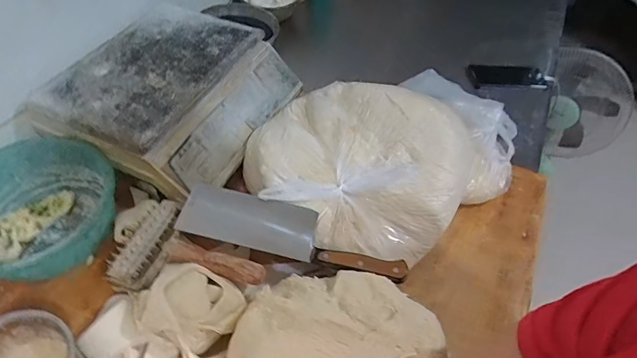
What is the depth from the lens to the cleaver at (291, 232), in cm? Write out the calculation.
Edge pixels: (182, 207), (407, 264)
Physical size across the view ≈ 30.6 cm
Size in the image = √((407 − 182)² + (264 − 207)²) = 232 px
Focal length ≈ 400 px
Depth = focal length × physical size / size in the image = 400 × 30.6 / 232 = 52.8 cm
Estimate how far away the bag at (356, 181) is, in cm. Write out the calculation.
Edge pixels: (243, 174), (470, 174)
Physical size across the view ≈ 32.9 cm
Size in the image = 470 − 243 = 227 px
Depth = focal length × physical size / size in the image = 400 × 32.9 / 227 = 58.0 cm
